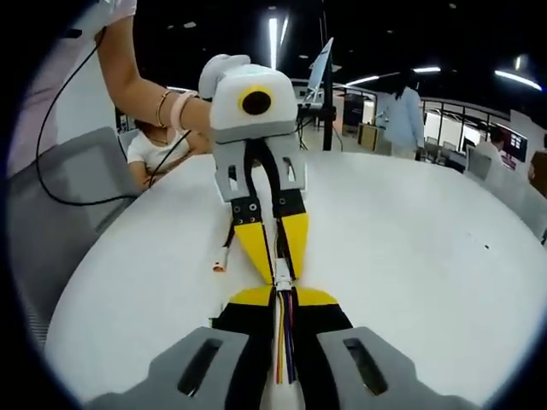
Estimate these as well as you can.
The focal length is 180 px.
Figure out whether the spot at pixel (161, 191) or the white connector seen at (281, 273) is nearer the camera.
The white connector seen at (281, 273)
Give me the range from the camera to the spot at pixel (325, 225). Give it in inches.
8.0 in
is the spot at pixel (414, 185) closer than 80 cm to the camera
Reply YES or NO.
YES
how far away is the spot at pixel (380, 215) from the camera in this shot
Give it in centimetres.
21.9 cm
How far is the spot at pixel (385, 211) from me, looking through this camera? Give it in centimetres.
23.0 cm
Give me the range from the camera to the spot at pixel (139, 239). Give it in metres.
0.168 m
